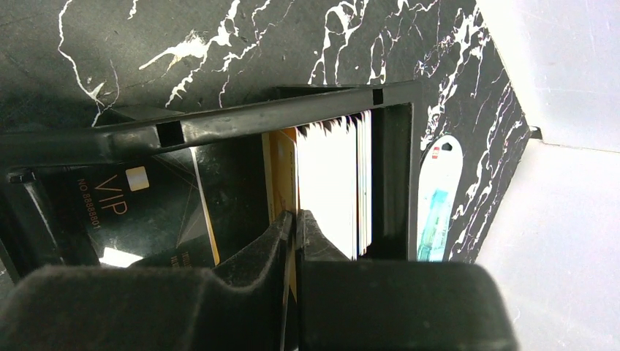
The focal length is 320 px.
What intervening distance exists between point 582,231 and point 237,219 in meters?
0.47

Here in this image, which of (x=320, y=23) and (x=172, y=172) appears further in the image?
(x=320, y=23)

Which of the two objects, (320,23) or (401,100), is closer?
(401,100)

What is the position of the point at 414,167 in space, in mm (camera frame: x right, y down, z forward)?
(55, -6, 167)

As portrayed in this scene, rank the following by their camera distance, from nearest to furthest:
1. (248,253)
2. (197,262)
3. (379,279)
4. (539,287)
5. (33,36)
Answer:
(379,279)
(248,253)
(33,36)
(197,262)
(539,287)

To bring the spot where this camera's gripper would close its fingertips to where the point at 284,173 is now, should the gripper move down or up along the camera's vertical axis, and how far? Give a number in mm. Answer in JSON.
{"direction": "up", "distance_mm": 20}

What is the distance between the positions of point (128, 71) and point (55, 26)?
0.097 ft

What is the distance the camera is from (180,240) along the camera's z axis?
0.580 feet

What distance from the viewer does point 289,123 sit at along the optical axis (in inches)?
4.66

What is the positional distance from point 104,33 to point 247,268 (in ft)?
0.42

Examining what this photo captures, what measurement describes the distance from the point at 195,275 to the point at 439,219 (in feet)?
1.12

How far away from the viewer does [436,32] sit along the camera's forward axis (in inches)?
11.03

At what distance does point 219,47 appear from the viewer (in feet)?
0.56

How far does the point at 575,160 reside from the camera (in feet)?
1.53

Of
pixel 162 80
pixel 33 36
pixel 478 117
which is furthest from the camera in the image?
pixel 478 117

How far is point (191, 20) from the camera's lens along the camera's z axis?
0.16m

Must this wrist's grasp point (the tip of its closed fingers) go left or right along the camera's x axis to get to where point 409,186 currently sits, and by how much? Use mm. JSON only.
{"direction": "right", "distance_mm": 60}

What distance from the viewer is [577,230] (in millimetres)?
425

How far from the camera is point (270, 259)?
0.276 feet

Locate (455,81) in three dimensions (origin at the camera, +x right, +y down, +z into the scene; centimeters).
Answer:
(14.4, -9.7, 31.5)

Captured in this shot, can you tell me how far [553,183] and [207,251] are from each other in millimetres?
510

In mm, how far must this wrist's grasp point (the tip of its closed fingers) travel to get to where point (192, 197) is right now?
64

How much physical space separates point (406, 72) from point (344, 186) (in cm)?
15.2

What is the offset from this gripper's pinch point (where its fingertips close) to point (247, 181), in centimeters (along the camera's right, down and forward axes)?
(-3.1, -1.6, 4.7)

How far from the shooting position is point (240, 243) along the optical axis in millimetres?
202

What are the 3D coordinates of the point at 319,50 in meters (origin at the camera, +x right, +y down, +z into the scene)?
(0.006, -0.085, 0.209)
